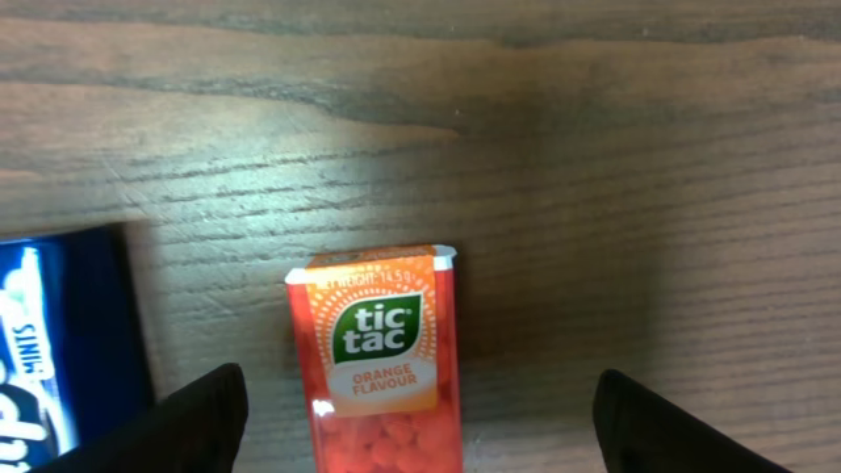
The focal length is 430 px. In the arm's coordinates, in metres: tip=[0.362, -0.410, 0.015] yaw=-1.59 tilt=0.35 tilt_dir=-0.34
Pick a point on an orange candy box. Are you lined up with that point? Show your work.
Orange candy box: at (372, 300)
Where the gripper would land: (410, 381)
Offset right in the image ≈ -0.010 m
Offset up in the image ≈ 0.021 m
Image right, in the arm's axes = (cos(yaw), sin(yaw)) = (cos(-1.59), sin(-1.59)) = (-0.019, -1.000)
Image up, in the arm's axes = (-sin(yaw), cos(yaw)) = (1.000, -0.019)
Move = offset right × image right + offset up × image up = -0.010 × (-0.019, -1.000) + 0.021 × (1.000, -0.019) = (0.021, 0.010) m
Target = tip + move = (0.362, -0.410) + (0.021, 0.010) = (0.383, -0.400) m
Distance to move = √(0.021² + 0.010²) = 0.023 m
Lined up (within 0.02 m)? 0.023 ≥ 0.02, so no
